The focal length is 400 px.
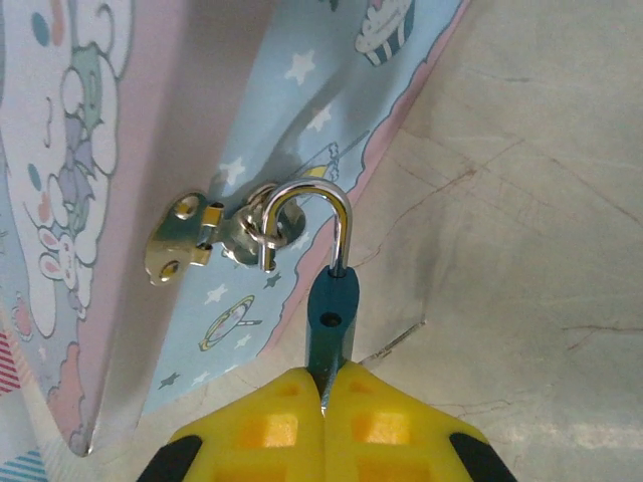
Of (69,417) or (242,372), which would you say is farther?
(242,372)

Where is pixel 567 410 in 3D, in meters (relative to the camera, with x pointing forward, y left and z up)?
(0.097, -0.062, -0.042)

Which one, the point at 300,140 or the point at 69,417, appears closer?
the point at 300,140

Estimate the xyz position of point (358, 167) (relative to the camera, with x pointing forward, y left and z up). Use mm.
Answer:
(112, -12, 21)

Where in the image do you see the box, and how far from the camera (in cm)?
[151,151], 6.0 cm

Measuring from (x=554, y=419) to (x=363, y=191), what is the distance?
8.0cm

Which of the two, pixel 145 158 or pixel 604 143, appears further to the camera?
pixel 604 143

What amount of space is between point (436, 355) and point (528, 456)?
0.112 ft

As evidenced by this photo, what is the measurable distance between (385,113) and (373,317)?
6.4 centimetres

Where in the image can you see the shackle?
(344, 230)

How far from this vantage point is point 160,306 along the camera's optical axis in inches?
3.39

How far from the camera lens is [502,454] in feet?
0.36

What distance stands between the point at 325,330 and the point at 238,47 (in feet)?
0.20

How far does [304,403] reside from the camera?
0.241 ft

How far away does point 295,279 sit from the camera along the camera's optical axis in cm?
13.6

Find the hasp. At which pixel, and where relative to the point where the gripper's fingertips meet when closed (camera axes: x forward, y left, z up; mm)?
(191,236), offset (-14, 26, 36)

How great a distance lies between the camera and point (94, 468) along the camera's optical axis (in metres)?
0.36

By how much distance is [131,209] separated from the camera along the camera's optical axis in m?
0.07

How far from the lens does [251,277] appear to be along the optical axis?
114mm

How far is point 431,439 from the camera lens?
0.06 m
